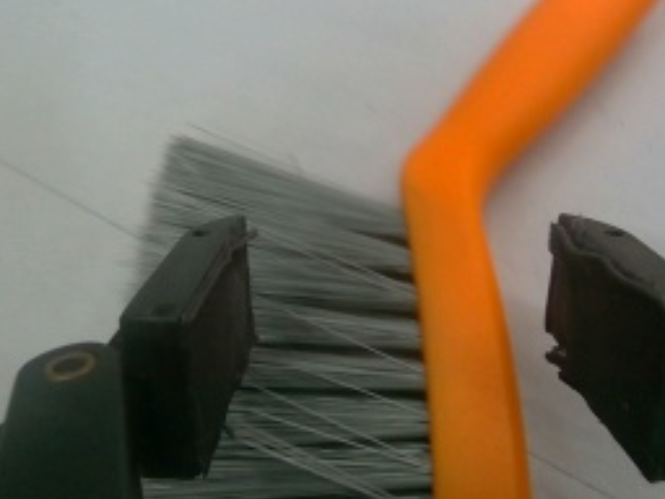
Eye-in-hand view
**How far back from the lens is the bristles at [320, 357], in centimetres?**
11.1 centimetres.

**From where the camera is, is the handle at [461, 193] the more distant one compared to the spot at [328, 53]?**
No.

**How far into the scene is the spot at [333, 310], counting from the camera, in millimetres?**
116 millimetres.

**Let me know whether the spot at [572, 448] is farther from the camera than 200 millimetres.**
No.

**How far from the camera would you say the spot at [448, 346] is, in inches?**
3.9 inches.

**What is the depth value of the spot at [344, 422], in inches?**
4.0 inches.

